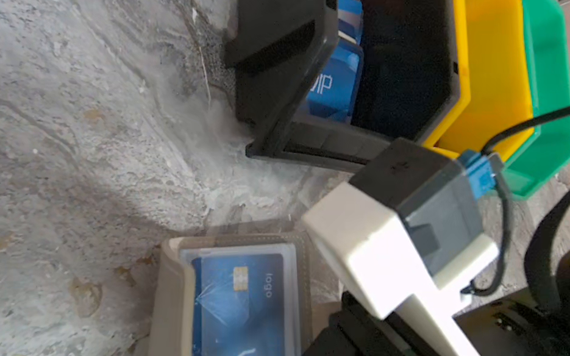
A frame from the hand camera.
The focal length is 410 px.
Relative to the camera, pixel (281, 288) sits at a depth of 23.2 cm.
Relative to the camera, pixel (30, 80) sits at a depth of 16.4 cm.
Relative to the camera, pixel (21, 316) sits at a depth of 15.3 cm.
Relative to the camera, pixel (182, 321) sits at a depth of 16.0 cm.
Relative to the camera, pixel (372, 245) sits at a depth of 11.7 cm.
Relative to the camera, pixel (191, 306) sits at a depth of 16.4 cm.
